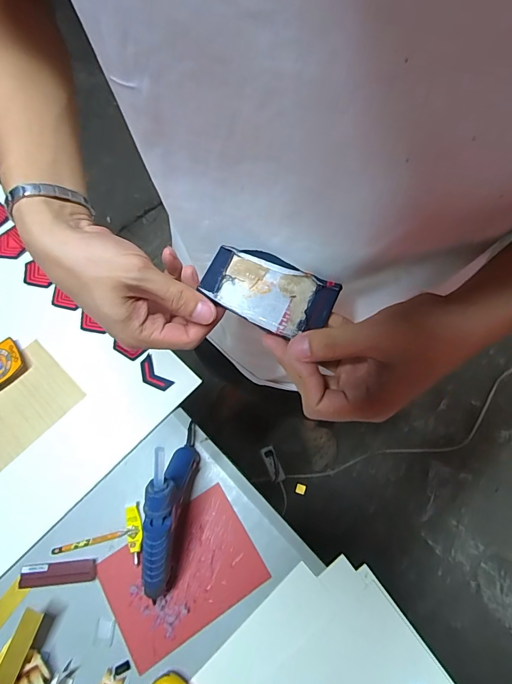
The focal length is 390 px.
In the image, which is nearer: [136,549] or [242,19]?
[242,19]

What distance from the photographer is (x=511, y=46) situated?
148mm

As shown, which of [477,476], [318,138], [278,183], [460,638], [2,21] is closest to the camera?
[318,138]

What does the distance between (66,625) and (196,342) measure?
466mm

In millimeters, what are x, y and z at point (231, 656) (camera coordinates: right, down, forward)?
(-31, 391, 482)

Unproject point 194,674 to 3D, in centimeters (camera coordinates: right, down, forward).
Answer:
(-7.6, 40.7, 47.5)

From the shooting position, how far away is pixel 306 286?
29.6cm

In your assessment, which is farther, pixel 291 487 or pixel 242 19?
pixel 291 487

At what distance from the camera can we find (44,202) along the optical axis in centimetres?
26.9

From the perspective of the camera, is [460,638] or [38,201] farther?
[460,638]

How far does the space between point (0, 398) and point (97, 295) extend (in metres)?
0.472

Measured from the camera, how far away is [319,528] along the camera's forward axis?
117.1 centimetres

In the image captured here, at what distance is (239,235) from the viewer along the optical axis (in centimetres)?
31.1

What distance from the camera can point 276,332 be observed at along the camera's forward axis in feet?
0.914

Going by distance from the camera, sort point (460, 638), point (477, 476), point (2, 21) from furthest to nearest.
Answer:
point (477, 476) > point (460, 638) > point (2, 21)

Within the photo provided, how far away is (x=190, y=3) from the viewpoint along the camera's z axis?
6.98 inches

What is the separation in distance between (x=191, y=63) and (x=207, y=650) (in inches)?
23.77

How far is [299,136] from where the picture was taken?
0.708 feet

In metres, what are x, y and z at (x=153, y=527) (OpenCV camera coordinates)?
(-0.119, 0.216, 0.452)

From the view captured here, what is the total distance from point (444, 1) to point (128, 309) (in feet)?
0.744

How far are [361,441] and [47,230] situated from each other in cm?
117.4

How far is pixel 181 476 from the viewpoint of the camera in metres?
0.500

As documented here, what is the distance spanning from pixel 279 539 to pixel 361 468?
30.71 inches
